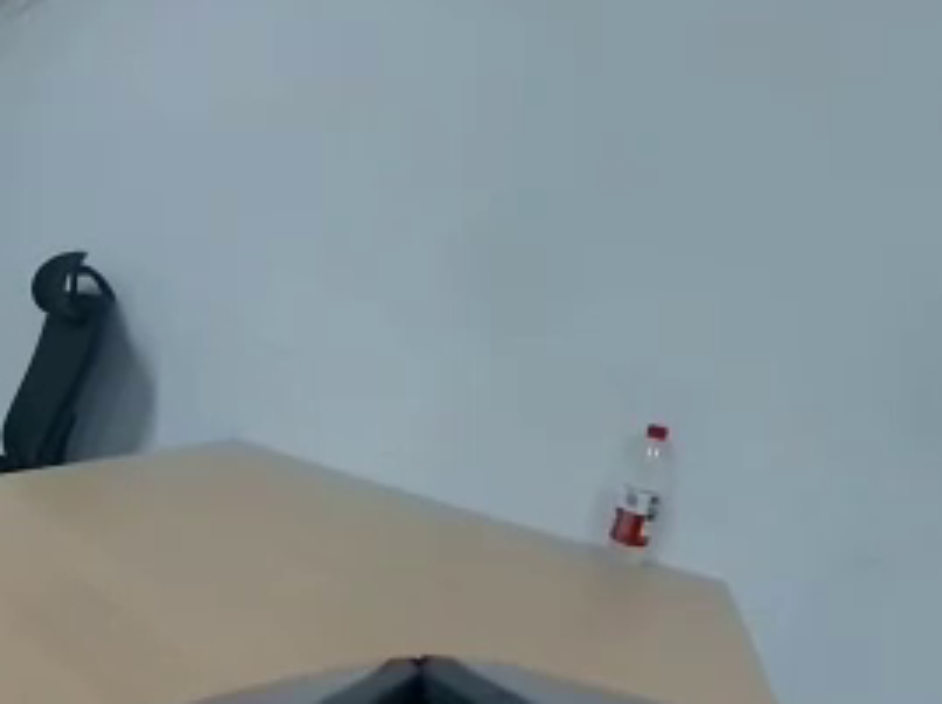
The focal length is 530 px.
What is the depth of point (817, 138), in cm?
72.7
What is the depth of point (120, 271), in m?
1.30
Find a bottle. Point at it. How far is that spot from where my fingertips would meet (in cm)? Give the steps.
Where the fingertips would meet: pixel (461, 650), depth ≈ 11.0 cm
Bottle: pixel (639, 499), depth ≈ 80.1 cm
Ahead = object depth − fingertip depth = 80.1 − 11.0 = 69.1 cm
Right of the fingertips ≈ 33.2 cm
Down from the fingertips ≈ 9.3 cm
Total distance = √(ahead² + right² + down²) = √(69.1² + 33.2² + 9.3²) = 77.2 cm
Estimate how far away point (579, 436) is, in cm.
90.0
